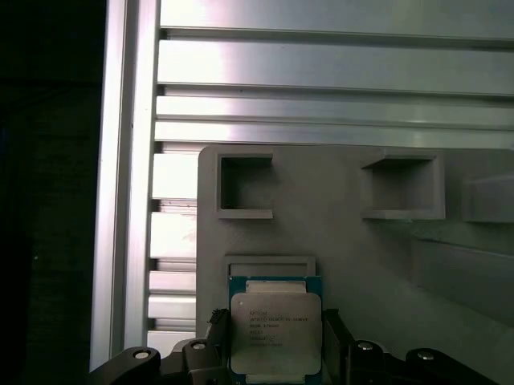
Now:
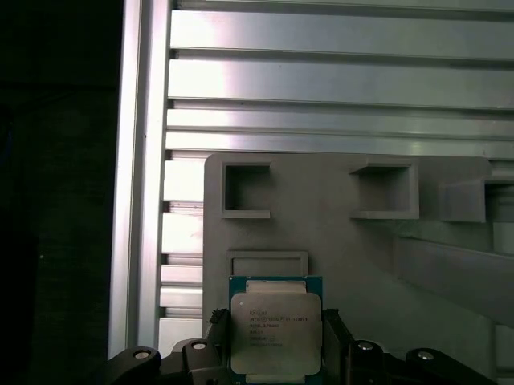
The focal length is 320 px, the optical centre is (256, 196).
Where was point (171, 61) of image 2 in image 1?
[161, 42]
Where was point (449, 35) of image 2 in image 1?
[473, 13]
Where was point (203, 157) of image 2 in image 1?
[197, 150]
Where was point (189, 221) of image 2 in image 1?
[182, 222]
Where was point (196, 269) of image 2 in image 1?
[189, 275]
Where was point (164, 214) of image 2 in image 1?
[153, 214]
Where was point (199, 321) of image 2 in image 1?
[192, 333]
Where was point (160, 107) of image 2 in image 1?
[148, 93]
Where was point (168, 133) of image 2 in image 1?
[157, 123]
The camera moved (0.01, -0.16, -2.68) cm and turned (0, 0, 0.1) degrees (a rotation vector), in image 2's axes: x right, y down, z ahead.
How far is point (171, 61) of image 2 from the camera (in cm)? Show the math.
Same point in image 1: (161, 42)
Lens distortion: small
Without the rotation = (161, 42) rotated by (0, 0, -0.1) degrees = (161, 42)
Shift in y = 42 − 61 = -19 px
Pixels from centre = 42 − 196 = -154 px
Depth = (focal length × move down − pixels from centre × move ahead) ÷ shift = (320 × (-0.16) − (-154) × (-2.68)) ÷ (-19) = (-51.2 − 412.72) ÷ (-19) = -463.92 ÷ (-19) = 24.4 cm
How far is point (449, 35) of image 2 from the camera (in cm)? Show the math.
Same point in image 1: (473, 13)
Lens distortion: small
Without the rotation = (473, 13) rotated by (0, 0, -0.1) degrees = (473, 13)
Shift in x = 473 − 449 = 24 px
Pixels from centre = 473 − 256 = 217 px
Depth = (focal length × move right − pixels from centre × move ahead) ÷ shift = (320 × 0.01 − 217 × (-2.68)) ÷ 24 = (3.2 − (-581.56)) ÷ 24 = 584.76 ÷ 24 = 24.4 cm
